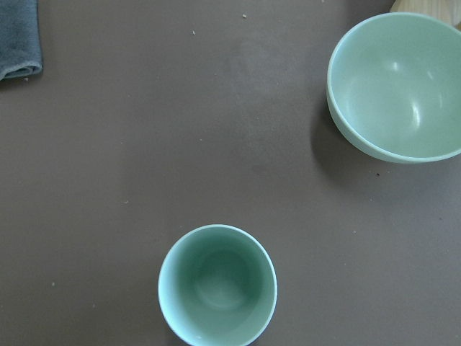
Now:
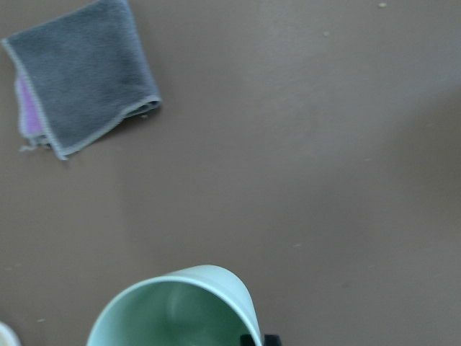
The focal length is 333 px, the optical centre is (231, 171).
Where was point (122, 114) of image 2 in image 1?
[3, 73]
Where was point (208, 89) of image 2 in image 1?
[86, 63]
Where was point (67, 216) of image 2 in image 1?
out of view
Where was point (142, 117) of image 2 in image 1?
[24, 79]
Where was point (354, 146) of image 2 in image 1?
[193, 127]
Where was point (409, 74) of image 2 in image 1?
[251, 76]
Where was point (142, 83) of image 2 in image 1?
[26, 49]
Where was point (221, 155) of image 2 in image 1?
[83, 120]
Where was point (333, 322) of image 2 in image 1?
[142, 268]
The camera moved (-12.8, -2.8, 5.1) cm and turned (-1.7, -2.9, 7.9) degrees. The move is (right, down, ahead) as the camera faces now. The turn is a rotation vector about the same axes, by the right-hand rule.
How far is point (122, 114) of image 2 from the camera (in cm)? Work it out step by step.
Same point in image 1: (3, 73)
Lens distortion: small
With the camera's turn undone = (3, 73) rotated by (1.7, 2.9, -7.9) degrees = (14, 96)
Parallax in x = 14 - 122 = -108 px
Pixels from centre = 14 - 231 = -217 px
Depth = (focal length × move right - pixels from centre × move ahead) / parallax = (333 × (-12.8) - (-217) × 5.1) / (-108) = (-4262.4 - (-1106.7)) / (-108) = -3155.7 / (-108) = 29.2 cm
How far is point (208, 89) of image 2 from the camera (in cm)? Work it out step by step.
Same point in image 1: (86, 63)
Lens distortion: small
With the camera's turn undone = (86, 63) rotated by (1.7, 2.9, -7.9) degrees = (91, 74)
Parallax in x = 91 - 208 = -117 px
Pixels from centre = 91 - 231 = -140 px
Depth = (focal length × move right - pixels from centre × move ahead) / parallax = (333 × (-12.8) - (-140) × 5.1) / (-117) = (-4262.4 - (-714)) / (-117) = -3548.4 / (-117) = 30.3 cm
